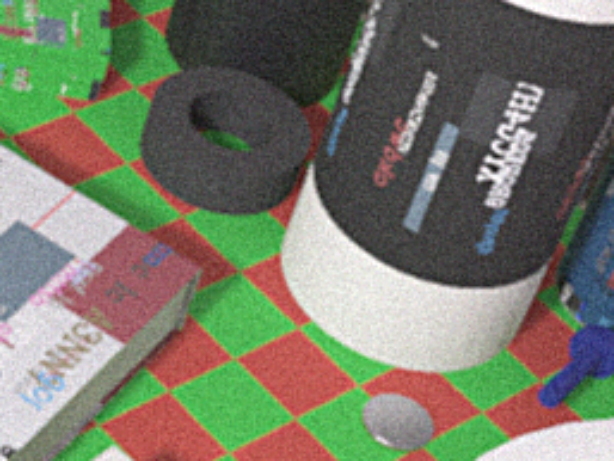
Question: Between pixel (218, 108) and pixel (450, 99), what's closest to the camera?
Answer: pixel (450, 99)

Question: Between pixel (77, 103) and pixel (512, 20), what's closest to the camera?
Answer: pixel (512, 20)

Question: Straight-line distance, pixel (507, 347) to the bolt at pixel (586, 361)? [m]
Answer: 0.030

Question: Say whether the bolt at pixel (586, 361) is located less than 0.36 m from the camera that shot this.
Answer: No

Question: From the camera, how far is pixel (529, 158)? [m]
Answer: 0.829

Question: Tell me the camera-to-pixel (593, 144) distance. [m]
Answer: 0.842

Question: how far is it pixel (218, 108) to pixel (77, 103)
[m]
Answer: 0.051

